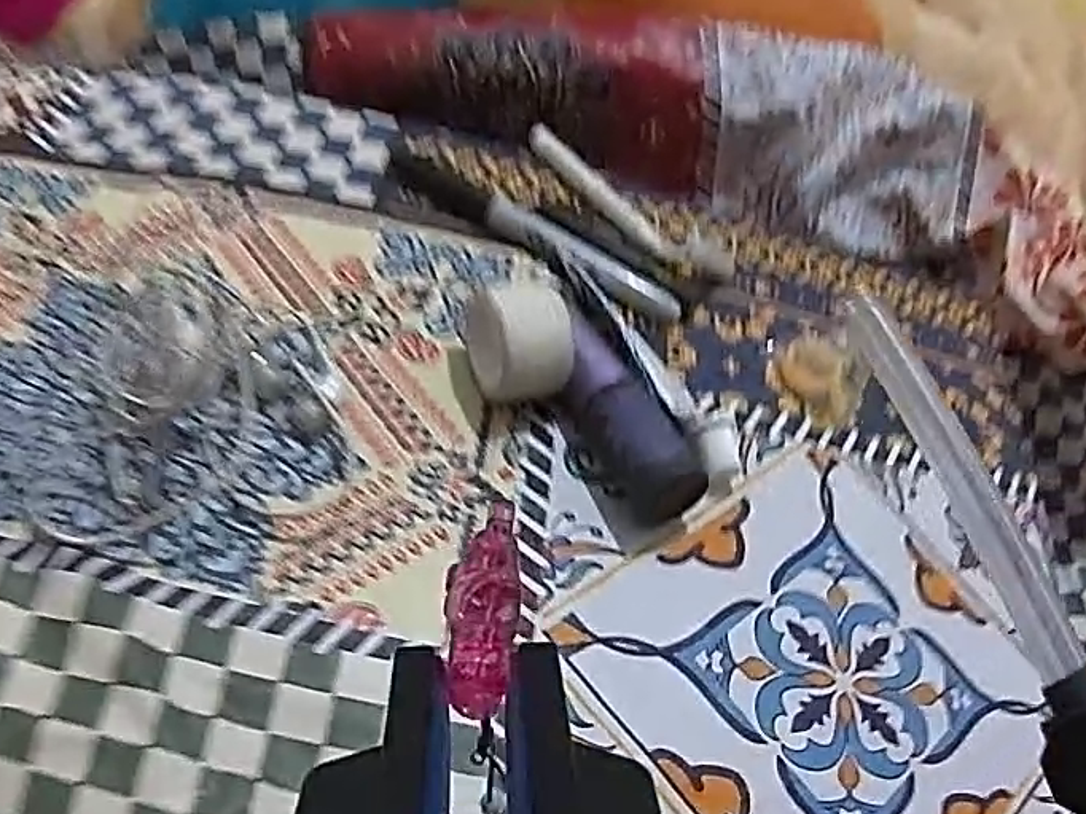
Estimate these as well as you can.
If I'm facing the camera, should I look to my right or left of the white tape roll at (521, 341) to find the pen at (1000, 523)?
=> left
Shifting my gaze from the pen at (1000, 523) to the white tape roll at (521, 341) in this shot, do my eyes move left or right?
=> left
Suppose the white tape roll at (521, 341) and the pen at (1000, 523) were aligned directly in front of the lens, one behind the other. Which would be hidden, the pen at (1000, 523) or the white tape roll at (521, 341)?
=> the white tape roll
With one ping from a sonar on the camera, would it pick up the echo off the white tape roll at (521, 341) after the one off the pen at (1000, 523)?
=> yes
